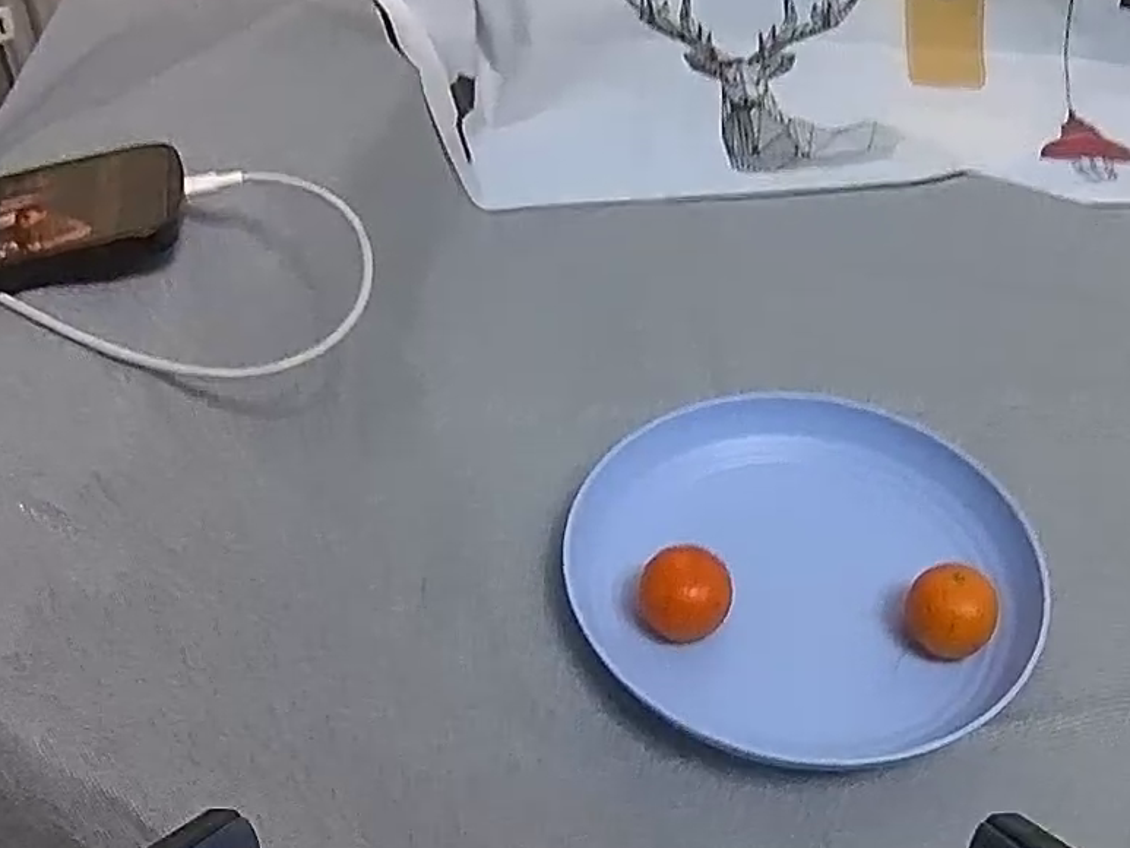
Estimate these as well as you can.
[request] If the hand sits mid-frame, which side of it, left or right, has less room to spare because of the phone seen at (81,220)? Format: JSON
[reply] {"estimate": "left"}
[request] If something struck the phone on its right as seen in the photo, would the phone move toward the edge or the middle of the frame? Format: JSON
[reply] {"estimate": "the edge"}
